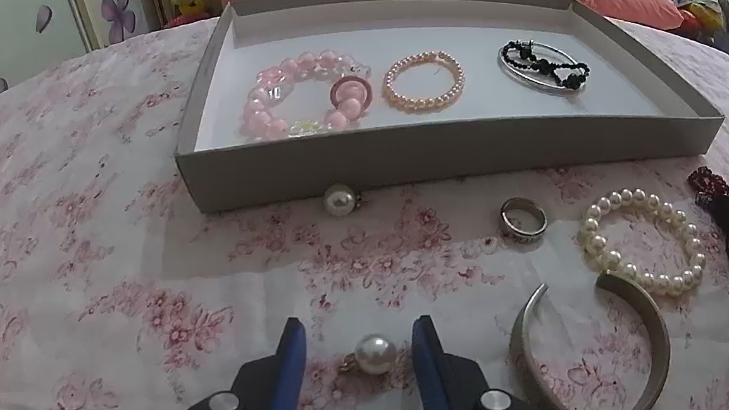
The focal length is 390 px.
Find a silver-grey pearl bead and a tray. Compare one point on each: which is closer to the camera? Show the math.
Silver-grey pearl bead: at (373, 354), depth ~ 11.7 cm
Tray: at (524, 136), depth ~ 15.6 cm
Compare the depths: 11.7 < 15.6
Closer: silver-grey pearl bead
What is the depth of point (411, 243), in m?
0.153
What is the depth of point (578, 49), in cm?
27.5
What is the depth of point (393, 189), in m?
0.171
